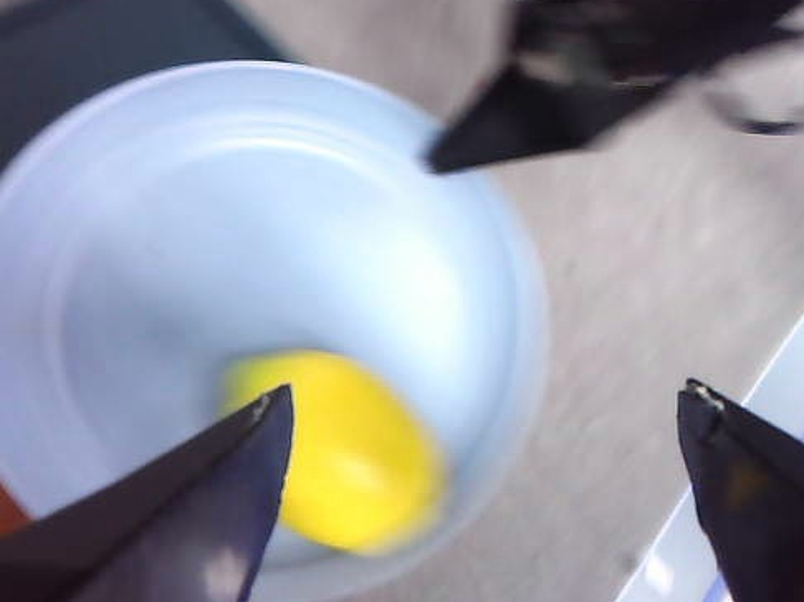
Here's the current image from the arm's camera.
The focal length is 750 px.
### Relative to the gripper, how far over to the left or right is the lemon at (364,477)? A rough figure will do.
Left 0.04 m.

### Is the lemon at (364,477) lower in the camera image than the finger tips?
Yes.

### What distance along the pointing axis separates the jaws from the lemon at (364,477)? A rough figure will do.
0.10 m.

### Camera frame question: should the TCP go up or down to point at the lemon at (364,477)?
Down.

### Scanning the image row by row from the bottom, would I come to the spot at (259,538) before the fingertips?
Yes.

